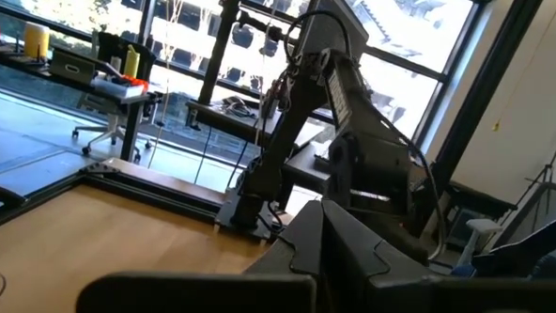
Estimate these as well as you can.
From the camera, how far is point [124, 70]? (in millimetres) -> ~2240 millimetres
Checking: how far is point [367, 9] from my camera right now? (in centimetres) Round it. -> ~317 centimetres
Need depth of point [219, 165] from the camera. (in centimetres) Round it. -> ~325 centimetres
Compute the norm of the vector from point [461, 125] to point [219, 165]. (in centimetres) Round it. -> ~283 centimetres
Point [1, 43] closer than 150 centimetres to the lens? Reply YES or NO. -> NO
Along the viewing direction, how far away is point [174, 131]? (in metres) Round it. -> ~3.38 metres
